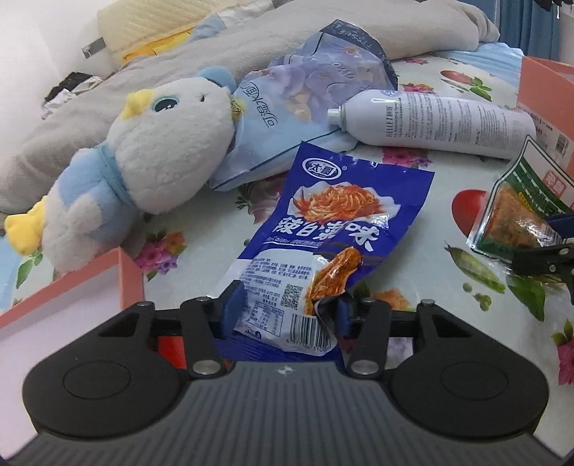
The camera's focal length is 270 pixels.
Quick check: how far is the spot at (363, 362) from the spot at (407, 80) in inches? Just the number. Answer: 17.7
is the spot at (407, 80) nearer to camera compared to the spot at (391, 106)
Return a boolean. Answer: false
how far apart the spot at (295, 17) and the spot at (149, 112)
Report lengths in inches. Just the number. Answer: 22.4
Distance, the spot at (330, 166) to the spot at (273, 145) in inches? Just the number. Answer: 2.5
